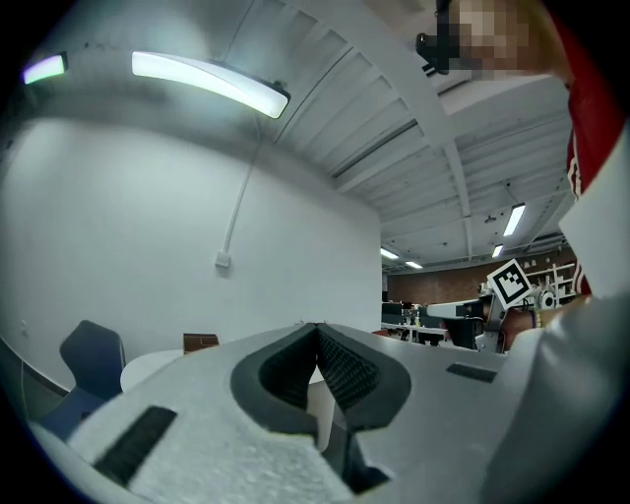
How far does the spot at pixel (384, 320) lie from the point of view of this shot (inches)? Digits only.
143.3
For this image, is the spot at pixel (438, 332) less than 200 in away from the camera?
yes
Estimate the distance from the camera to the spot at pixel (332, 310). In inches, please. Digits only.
54.7
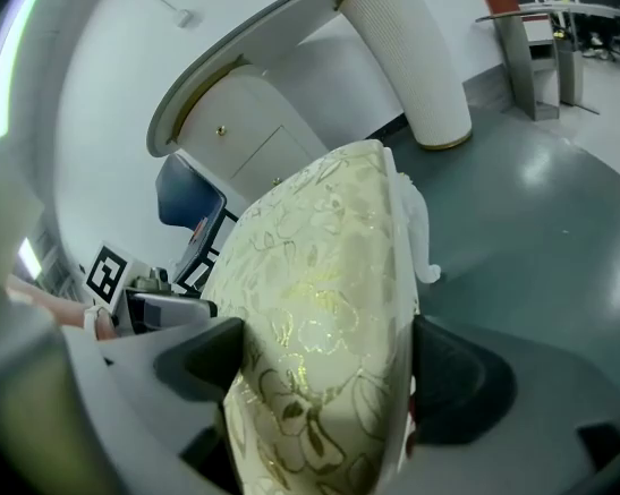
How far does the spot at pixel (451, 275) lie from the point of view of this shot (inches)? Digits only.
14.7
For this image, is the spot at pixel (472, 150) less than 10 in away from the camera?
no
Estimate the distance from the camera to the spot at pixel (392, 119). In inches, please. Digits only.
31.9
